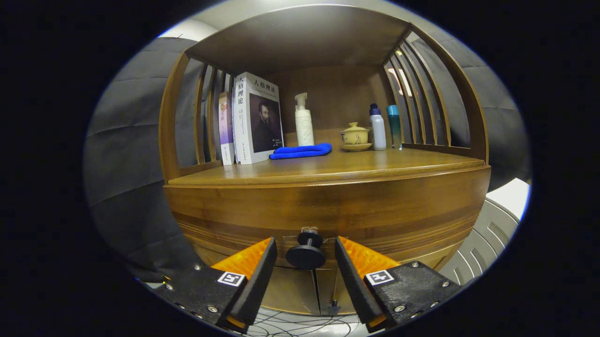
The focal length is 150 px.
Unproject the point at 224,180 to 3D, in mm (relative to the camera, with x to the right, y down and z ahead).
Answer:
(-102, 9, 178)

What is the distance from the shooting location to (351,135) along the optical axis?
0.35 metres

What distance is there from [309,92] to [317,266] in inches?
21.06

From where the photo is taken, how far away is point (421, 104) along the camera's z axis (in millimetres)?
246

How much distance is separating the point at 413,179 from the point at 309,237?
127 millimetres

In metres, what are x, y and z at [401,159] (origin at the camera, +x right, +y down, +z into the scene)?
(0.142, -0.025, 0.190)

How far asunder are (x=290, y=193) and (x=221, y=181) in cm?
9.8

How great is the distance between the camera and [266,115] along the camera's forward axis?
1.224 ft

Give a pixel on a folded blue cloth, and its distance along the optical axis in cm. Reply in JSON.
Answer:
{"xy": [302, 151], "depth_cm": 35.1}

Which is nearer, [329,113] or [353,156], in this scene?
[353,156]

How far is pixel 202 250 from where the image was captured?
8.20 inches

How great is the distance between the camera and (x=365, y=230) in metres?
0.15

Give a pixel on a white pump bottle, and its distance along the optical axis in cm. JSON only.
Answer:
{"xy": [303, 121], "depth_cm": 38.0}

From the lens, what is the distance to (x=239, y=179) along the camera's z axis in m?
0.17

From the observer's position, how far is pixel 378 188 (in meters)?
0.14

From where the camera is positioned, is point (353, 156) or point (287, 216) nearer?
point (287, 216)

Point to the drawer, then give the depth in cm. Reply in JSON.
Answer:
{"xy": [328, 210], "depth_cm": 15.0}

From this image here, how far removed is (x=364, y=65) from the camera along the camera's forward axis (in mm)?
384

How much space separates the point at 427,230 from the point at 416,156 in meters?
0.14

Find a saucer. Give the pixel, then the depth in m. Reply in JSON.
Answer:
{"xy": [356, 148], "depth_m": 0.351}

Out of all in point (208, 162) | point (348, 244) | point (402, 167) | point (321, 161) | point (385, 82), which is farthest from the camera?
point (385, 82)
